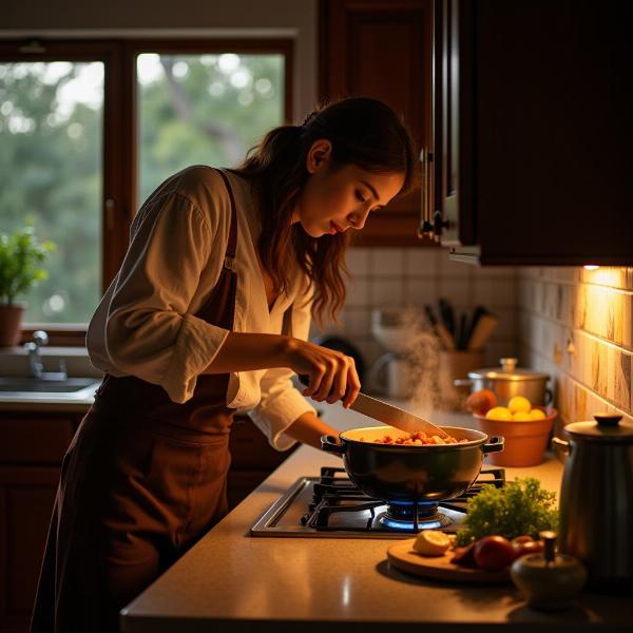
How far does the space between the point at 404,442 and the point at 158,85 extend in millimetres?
2636

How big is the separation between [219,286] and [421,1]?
77.2 inches

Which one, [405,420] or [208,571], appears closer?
[208,571]

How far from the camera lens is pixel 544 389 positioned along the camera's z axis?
2506mm

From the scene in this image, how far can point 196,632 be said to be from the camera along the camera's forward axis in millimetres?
1175

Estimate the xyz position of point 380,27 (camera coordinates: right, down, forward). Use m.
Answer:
(0.22, -0.98, 3.37)

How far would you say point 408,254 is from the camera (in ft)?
12.2

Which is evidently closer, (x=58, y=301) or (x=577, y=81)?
(x=577, y=81)

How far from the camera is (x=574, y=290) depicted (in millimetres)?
2291

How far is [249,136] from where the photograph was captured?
13.1 ft

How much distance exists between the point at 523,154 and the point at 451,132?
0.17 m

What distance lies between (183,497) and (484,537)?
1.98 ft

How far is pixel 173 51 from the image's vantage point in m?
3.79

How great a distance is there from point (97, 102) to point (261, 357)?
2.63m

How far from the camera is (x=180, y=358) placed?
152 centimetres

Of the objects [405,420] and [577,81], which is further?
[405,420]

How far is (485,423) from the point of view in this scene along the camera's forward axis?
2287 millimetres

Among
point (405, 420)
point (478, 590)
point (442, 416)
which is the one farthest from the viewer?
point (442, 416)

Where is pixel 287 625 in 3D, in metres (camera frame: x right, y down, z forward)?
(-0.03, 0.37, 1.17)

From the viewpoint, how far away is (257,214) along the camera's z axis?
5.98 feet

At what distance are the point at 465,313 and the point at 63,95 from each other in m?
1.81

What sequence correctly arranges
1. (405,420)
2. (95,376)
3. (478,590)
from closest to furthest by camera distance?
(478,590), (405,420), (95,376)

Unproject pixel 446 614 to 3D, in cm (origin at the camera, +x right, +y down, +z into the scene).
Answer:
(16, 36, 119)
